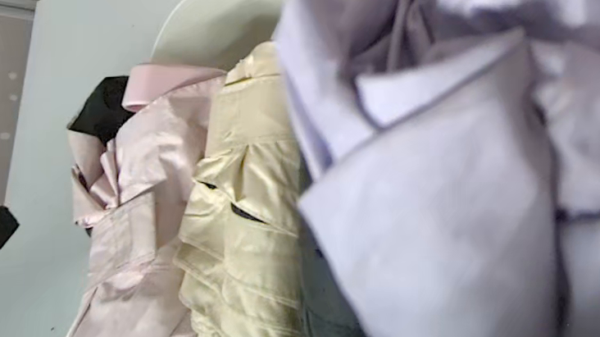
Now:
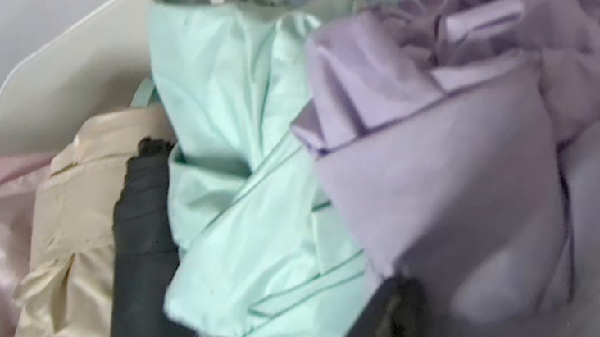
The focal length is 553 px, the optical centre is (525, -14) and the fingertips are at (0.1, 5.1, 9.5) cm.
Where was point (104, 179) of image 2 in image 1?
[272, 92]
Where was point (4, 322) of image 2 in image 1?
[178, 194]
